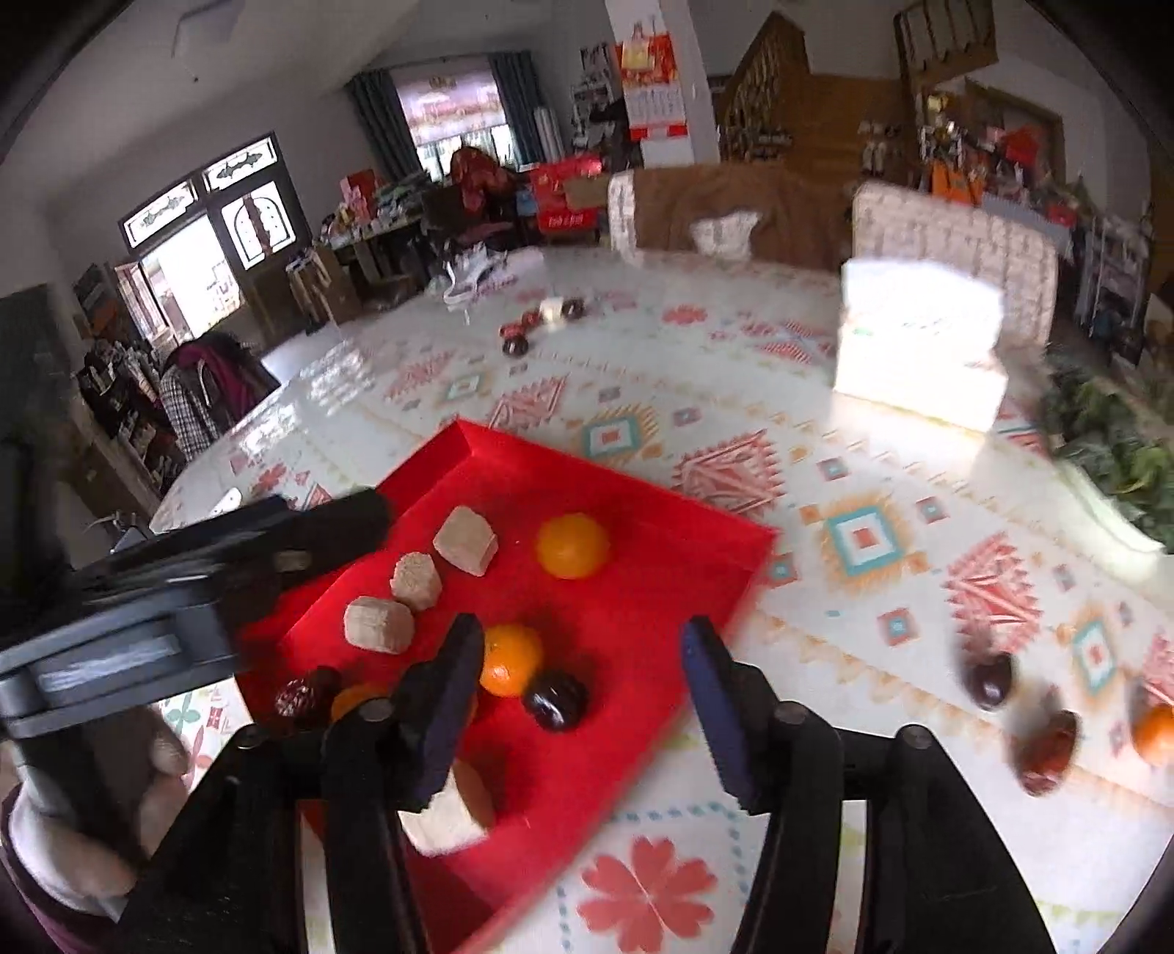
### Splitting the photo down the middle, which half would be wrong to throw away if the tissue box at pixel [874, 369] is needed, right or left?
right

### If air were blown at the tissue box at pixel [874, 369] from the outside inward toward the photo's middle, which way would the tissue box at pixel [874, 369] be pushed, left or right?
left

